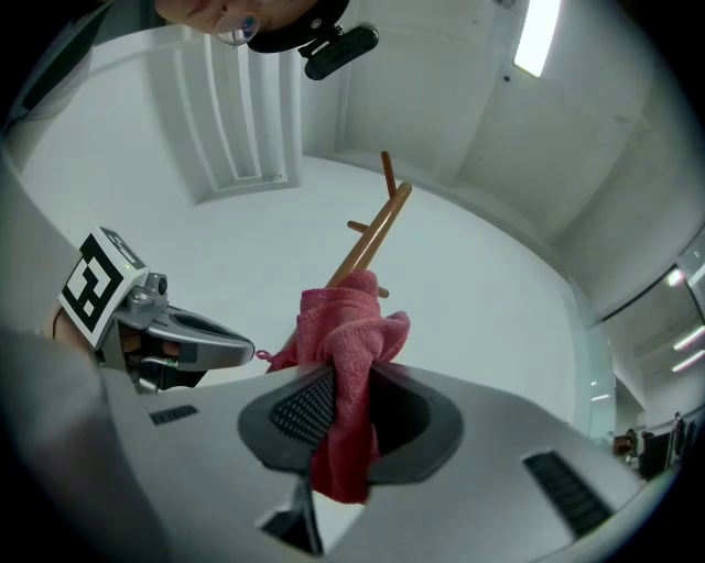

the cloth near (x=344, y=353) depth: 95 millimetres
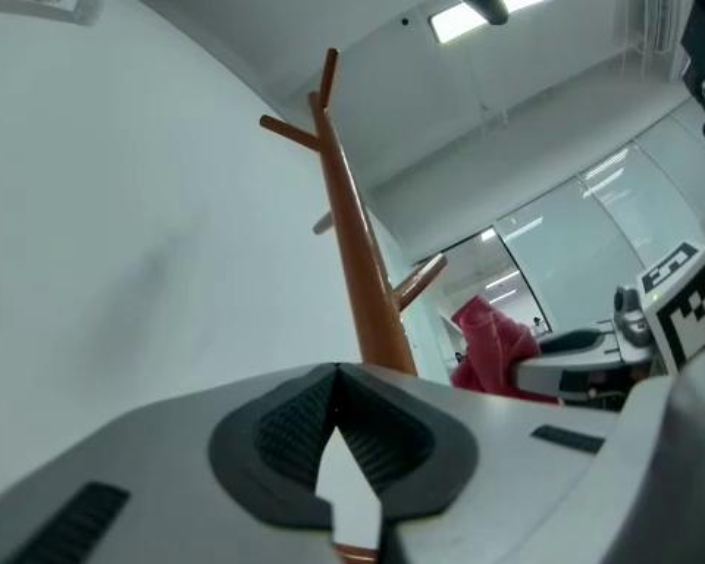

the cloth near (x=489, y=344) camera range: 182 millimetres
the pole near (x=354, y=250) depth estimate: 157 millimetres
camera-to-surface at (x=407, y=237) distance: 2572 millimetres
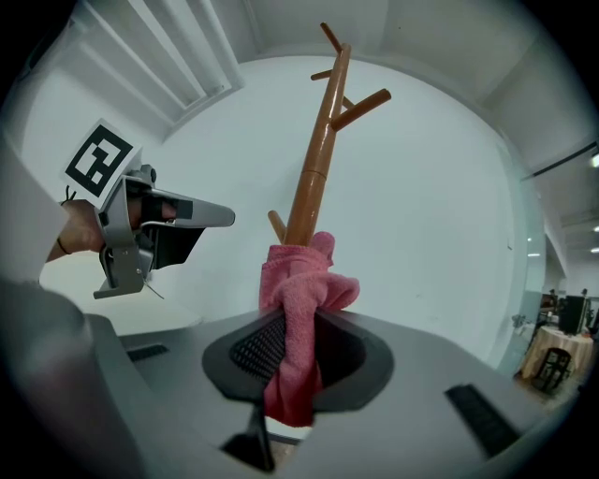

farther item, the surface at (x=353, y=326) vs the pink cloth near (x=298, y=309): the pink cloth near (x=298, y=309)
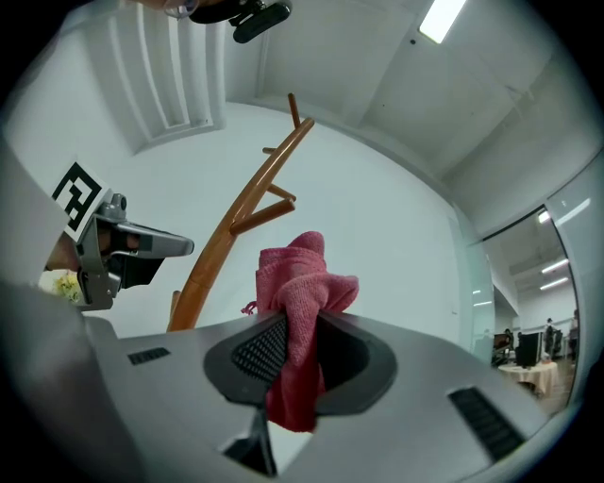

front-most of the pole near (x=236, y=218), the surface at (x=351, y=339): the surface at (x=351, y=339)
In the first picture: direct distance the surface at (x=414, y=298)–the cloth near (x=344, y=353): 321 millimetres
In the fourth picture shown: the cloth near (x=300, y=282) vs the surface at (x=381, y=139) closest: the cloth near (x=300, y=282)
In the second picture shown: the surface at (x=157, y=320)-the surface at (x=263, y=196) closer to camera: the surface at (x=157, y=320)
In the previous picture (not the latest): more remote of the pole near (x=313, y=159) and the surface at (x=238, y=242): the surface at (x=238, y=242)
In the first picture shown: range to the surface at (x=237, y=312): 315 millimetres
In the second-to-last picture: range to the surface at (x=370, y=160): 450 millimetres
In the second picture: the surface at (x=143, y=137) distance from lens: 270 millimetres
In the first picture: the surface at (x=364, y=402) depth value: 86 millimetres
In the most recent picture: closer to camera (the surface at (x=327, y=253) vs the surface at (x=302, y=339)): the surface at (x=302, y=339)
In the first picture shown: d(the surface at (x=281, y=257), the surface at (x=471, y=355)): 517 millimetres
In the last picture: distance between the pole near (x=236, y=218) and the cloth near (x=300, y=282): 133 millimetres
